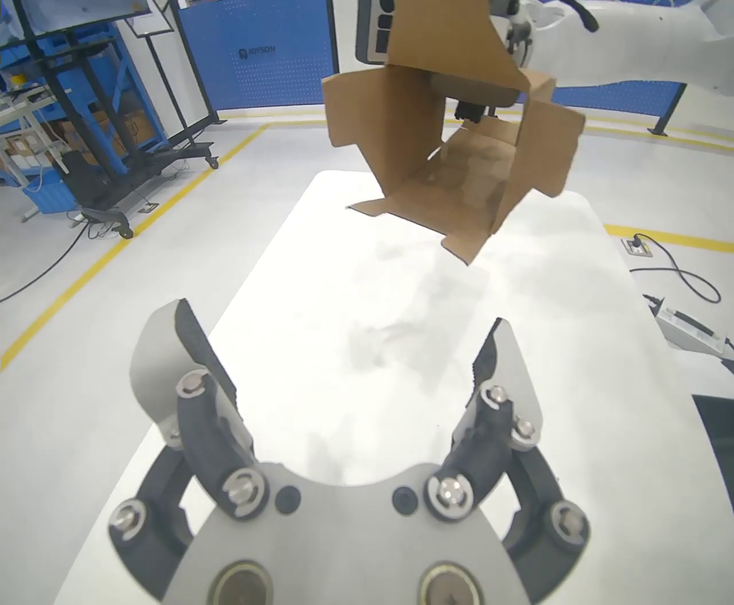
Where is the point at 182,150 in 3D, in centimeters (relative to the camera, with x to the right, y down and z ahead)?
(-137.4, -128.1, 216.4)

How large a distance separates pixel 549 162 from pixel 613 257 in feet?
1.53

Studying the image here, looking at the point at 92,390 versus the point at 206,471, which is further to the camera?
the point at 92,390

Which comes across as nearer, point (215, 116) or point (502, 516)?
point (502, 516)

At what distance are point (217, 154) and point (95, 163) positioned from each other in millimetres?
986

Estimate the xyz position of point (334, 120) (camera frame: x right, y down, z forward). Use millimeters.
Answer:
(-10, -109, 157)

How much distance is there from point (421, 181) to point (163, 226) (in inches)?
79.74

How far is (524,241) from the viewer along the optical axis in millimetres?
465

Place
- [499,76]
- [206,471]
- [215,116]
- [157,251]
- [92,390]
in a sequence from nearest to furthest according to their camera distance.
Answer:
[206,471]
[499,76]
[92,390]
[157,251]
[215,116]

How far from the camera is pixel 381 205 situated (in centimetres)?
18.1

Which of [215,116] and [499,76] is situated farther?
[215,116]

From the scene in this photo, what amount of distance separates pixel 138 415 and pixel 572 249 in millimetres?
1333

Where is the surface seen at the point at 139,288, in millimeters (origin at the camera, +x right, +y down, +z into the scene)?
(-1086, -98, 1368)

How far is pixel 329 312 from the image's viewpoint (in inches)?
15.12

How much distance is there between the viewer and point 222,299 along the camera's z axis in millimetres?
1269

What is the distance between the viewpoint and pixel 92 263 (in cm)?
155.5

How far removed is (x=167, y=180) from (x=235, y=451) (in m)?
2.81

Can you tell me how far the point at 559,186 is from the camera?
0.389 ft

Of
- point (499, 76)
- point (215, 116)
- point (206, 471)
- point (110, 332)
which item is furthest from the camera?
point (215, 116)

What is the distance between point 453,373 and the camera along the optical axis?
12.49 inches

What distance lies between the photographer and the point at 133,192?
210.6 centimetres

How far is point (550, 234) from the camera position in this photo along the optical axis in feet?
1.56

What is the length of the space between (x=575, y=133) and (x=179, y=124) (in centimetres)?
357.2
